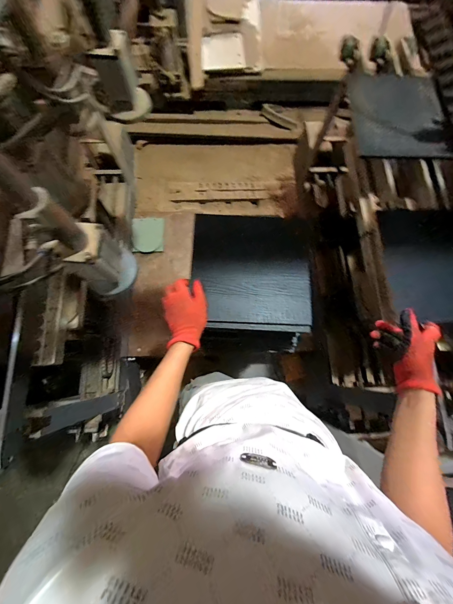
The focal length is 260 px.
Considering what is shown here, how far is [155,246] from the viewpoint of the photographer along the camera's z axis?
1.246m

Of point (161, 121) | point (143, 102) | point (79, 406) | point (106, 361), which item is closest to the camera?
point (143, 102)

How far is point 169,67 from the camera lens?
1.388 m

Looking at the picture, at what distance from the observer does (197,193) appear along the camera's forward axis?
1544 mm

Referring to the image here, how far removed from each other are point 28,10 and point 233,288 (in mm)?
596

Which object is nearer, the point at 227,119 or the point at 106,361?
the point at 106,361

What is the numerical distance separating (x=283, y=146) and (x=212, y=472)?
1991 millimetres

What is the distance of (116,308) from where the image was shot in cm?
108.4

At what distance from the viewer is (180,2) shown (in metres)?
1.240

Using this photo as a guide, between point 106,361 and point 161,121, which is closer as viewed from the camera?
point 106,361

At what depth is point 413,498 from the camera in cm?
38.5

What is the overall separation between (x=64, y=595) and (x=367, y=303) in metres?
0.842

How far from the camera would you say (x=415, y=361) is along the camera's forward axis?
1.478 feet

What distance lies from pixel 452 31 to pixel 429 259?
0.622 metres

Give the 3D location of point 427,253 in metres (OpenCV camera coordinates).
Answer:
(0.533, -0.130, 0.685)

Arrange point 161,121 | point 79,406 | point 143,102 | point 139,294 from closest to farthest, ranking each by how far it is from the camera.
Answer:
point 143,102, point 79,406, point 139,294, point 161,121

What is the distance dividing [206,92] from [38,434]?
206.8 cm

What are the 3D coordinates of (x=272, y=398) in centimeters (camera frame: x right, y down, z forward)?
(7.8, 16.4, 43.8)

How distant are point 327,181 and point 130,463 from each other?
1282 millimetres

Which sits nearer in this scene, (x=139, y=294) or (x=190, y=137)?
(x=139, y=294)

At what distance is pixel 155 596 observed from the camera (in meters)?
0.123

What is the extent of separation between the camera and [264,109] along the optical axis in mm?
1715

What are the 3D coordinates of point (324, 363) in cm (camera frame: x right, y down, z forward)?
(39.3, 24.7, 103.5)
